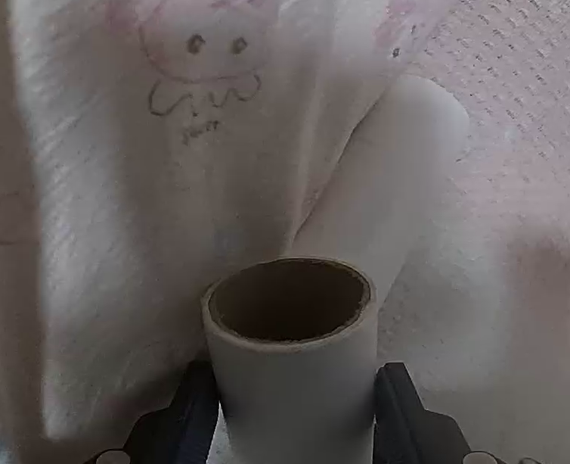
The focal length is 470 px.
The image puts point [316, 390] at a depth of 98 millimetres.
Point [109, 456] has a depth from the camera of 78 millimetres.
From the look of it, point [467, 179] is 228 millimetres from the camera.
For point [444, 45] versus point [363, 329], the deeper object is point [444, 45].
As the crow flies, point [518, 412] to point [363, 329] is 181 millimetres.
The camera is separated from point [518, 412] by 221 millimetres.
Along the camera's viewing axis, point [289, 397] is 98 millimetres out.
